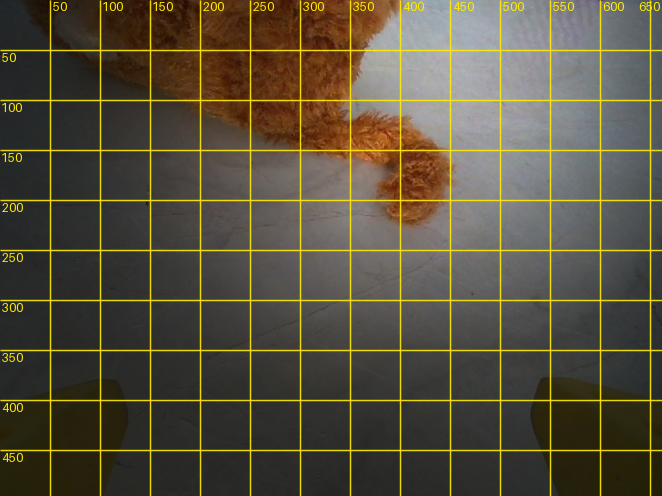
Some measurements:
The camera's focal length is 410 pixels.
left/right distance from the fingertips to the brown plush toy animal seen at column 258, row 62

2.7 centimeters to the left, more or less.

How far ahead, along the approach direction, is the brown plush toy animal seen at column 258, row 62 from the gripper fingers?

About 11.1 centimeters along the axis.

